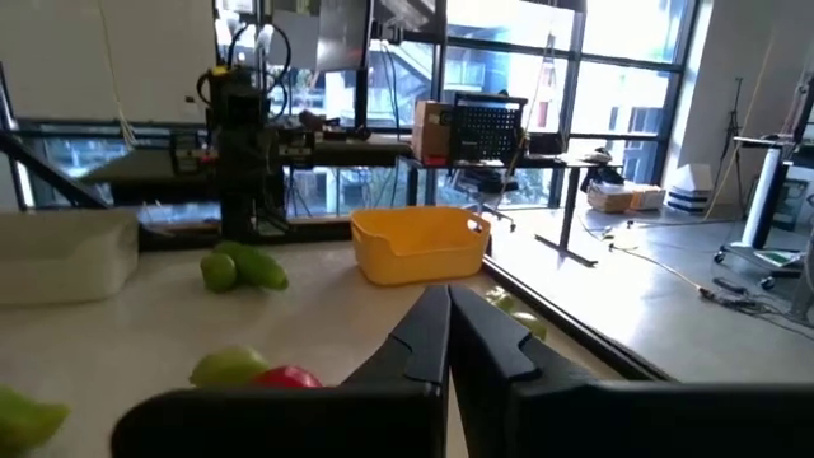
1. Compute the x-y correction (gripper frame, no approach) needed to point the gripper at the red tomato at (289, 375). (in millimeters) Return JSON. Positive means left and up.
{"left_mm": 101, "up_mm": -149}
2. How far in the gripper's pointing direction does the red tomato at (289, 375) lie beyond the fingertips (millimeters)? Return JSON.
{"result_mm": 147}
